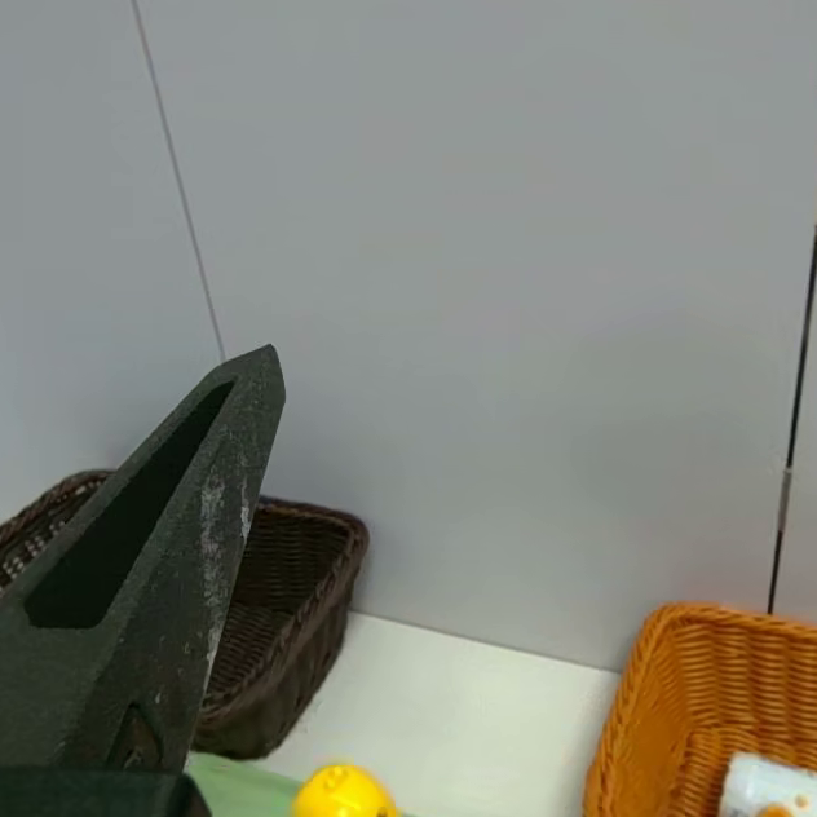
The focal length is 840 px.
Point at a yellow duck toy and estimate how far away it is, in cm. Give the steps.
Pixel: (344, 812)
Edges: (292, 804), (396, 808)
Apparent span = sqrt((396 - 292)^2 + (808 - 804)^2) = 104 px
True span: about 5.3 cm
Distance = focal length * true span / apparent span = 840 * 5.3 / 104 = 42.8 cm
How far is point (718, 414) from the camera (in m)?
0.51
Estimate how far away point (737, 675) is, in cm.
57.6
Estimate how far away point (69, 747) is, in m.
0.06
